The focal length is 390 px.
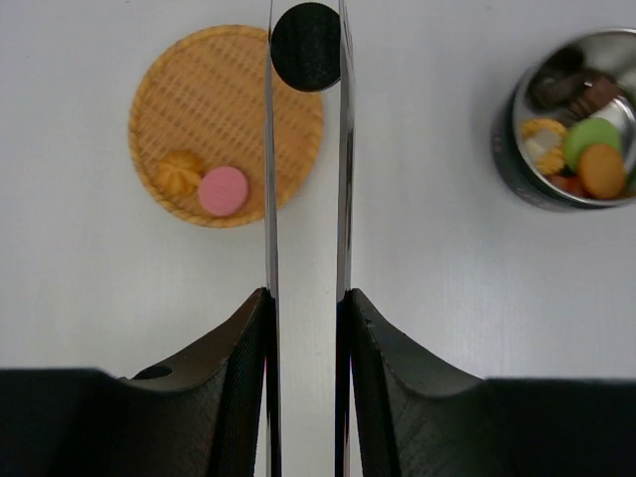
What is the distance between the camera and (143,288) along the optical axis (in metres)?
0.365

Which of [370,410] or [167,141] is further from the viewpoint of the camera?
[167,141]

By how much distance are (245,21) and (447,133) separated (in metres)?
0.210

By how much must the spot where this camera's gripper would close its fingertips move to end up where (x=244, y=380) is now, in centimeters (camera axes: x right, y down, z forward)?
(-1.1, 0.8, -7.0)

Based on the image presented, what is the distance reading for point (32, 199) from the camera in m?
0.384

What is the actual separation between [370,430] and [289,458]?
1.007ft

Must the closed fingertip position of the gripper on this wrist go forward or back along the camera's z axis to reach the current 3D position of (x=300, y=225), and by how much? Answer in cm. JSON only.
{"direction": "forward", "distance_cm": 19.5}

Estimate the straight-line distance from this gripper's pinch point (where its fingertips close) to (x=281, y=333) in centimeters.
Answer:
20.7

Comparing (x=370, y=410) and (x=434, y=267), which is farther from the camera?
(x=434, y=267)

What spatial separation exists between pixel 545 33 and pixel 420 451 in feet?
1.232

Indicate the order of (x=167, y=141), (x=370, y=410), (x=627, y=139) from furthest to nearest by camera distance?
1. (x=167, y=141)
2. (x=627, y=139)
3. (x=370, y=410)

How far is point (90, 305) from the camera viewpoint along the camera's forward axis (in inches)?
14.67

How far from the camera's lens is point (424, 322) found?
1.073ft

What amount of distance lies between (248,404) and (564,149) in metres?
0.312

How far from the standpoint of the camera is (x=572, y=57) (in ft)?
0.909

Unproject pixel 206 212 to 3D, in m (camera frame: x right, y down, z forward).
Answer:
(-0.097, -0.026, 0.339)

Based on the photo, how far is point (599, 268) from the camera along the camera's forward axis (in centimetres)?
30.8

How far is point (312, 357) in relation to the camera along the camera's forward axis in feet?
1.116

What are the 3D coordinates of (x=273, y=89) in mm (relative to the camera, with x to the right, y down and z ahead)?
(-38, -132, 338)

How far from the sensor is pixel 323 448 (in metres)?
0.337

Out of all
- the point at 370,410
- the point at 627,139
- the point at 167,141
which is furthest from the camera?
the point at 167,141

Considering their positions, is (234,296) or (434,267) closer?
(434,267)

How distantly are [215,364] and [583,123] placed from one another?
1.076 feet

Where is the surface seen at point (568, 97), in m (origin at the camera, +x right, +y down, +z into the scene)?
(0.194, -0.111, 0.298)

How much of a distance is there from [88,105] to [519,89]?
379 mm

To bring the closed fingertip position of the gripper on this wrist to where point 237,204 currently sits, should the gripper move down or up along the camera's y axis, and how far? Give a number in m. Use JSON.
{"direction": "up", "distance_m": 0.052}

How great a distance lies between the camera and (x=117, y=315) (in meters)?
0.368
